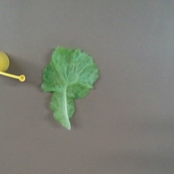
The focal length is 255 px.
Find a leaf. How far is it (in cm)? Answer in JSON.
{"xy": [68, 81], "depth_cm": 54.3}
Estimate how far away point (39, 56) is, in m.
0.549
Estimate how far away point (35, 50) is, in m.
0.546
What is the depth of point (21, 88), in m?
0.568
